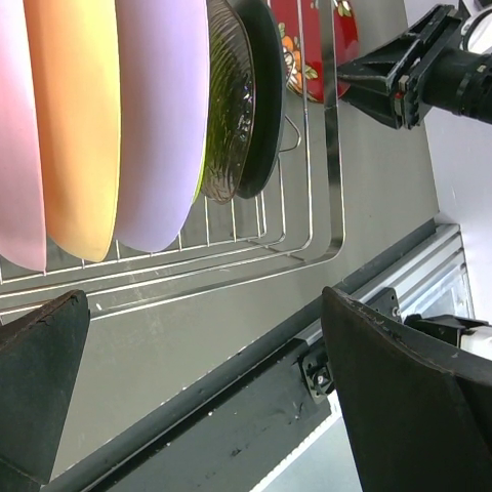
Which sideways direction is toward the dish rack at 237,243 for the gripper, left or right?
right
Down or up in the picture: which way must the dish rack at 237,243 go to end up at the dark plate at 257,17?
up
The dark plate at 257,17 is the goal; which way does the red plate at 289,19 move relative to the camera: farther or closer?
closer
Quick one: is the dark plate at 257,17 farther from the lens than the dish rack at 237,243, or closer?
closer
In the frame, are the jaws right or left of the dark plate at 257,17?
left
